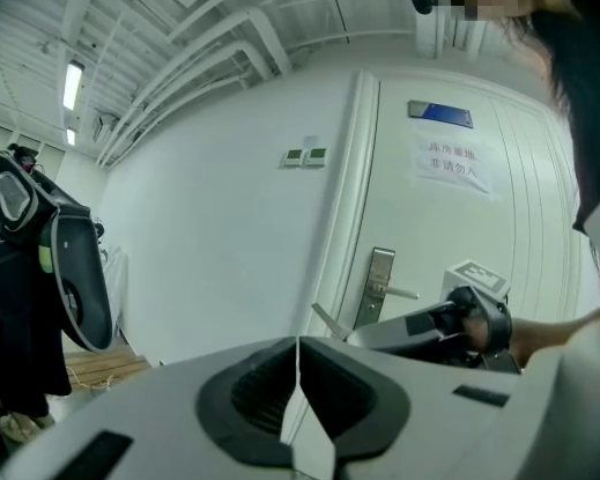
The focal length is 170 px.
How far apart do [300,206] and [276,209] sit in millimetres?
104

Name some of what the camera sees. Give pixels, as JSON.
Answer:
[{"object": "key", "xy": [326, 320]}]

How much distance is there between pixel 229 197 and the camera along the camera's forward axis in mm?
849

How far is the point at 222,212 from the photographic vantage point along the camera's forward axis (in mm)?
847

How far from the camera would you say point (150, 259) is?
1.100 metres

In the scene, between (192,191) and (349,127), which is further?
(192,191)

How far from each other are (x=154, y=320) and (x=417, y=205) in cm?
169.5

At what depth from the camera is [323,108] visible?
738mm

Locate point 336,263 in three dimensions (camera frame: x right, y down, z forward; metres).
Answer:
(0.125, 0.077, 0.575)

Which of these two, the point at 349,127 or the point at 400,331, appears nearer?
the point at 400,331

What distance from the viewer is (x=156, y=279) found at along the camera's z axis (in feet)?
3.362

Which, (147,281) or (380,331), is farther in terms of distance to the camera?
(147,281)

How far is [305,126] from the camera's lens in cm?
75.1

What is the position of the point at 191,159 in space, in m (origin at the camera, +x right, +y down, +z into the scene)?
(-0.788, -0.605, 1.101)

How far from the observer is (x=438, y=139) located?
0.504 metres

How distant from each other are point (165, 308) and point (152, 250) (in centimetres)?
49.0

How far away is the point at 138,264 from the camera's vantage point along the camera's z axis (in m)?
1.206

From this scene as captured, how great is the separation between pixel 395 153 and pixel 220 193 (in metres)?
0.844
